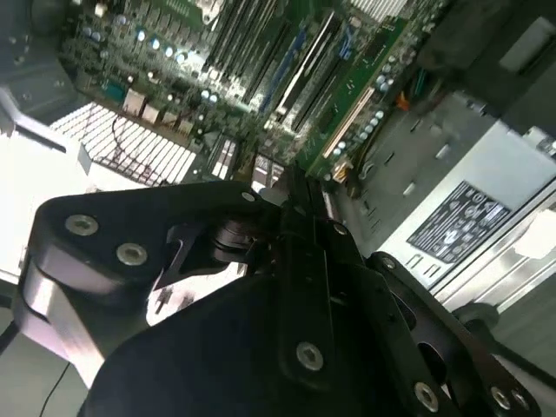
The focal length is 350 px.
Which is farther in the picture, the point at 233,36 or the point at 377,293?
the point at 233,36

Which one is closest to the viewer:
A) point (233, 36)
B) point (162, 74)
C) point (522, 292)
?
point (233, 36)

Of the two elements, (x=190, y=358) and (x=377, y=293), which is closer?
(x=190, y=358)

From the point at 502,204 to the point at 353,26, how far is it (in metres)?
0.21

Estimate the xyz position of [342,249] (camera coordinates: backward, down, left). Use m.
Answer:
(-0.119, 0.015, -0.023)

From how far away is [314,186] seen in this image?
15.9 centimetres

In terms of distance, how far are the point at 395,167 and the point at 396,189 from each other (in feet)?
0.10

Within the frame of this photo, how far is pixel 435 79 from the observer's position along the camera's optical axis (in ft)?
0.96

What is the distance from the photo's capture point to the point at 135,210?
8.6 cm

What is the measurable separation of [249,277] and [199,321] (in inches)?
0.83

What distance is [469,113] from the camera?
0.829 feet

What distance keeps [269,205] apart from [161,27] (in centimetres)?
28.9

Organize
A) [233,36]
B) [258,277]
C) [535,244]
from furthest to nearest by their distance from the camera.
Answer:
[535,244] > [233,36] > [258,277]

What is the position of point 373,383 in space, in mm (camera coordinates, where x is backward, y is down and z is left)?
(-73, 38, -21)

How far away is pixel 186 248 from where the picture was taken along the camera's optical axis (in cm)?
10.1

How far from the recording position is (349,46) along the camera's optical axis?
33.2 cm

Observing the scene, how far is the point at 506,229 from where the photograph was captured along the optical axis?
0.867 ft

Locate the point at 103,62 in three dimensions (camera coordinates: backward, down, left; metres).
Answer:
(-0.348, -0.147, 0.177)

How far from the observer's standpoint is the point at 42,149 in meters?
0.25

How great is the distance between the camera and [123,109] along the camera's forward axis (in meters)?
0.34

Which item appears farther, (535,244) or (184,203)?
(535,244)

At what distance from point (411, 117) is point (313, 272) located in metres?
0.28

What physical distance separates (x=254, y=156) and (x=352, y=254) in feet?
0.88
